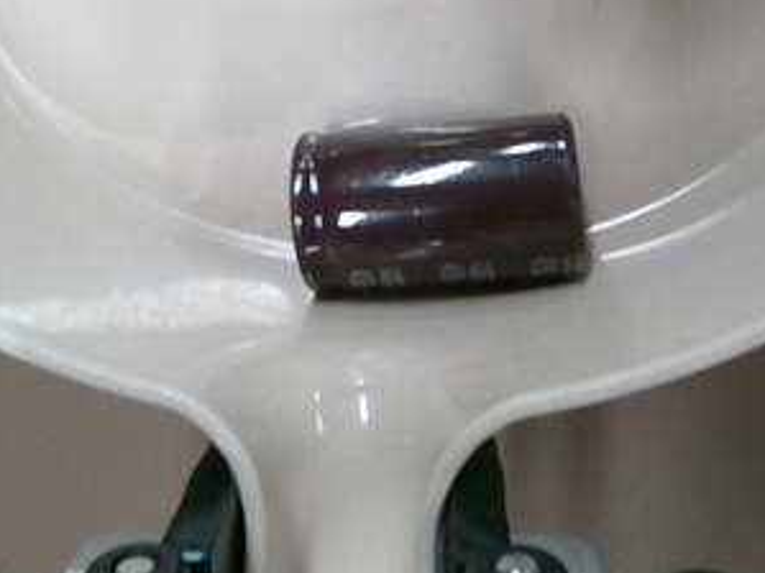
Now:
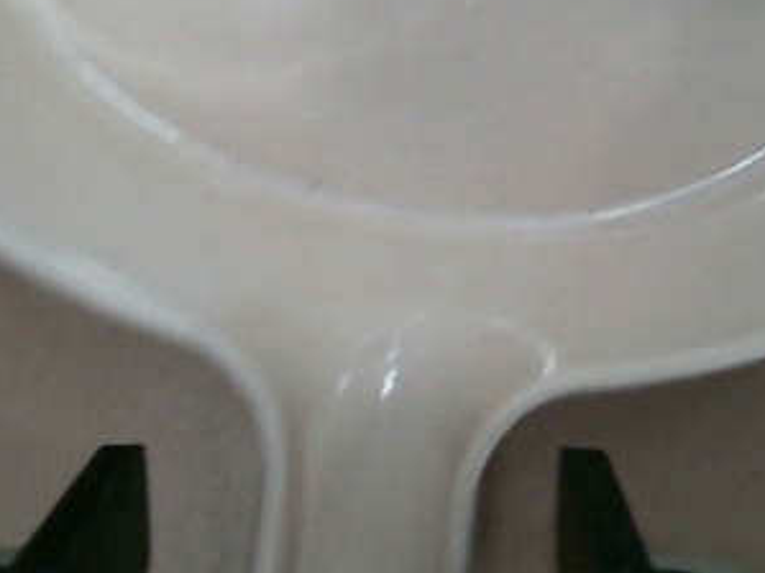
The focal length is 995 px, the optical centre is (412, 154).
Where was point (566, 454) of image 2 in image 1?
on the gripper
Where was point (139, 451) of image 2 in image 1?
on the gripper
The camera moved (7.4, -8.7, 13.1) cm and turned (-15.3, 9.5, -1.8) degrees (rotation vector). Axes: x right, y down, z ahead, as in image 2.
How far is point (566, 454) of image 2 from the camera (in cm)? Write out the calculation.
In image 1: it moves with the camera, so can't triangulate
Depth by eye: about 15.3 cm
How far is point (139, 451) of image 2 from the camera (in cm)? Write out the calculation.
In image 1: it moves with the camera, so can't triangulate
Depth by eye: about 15.8 cm
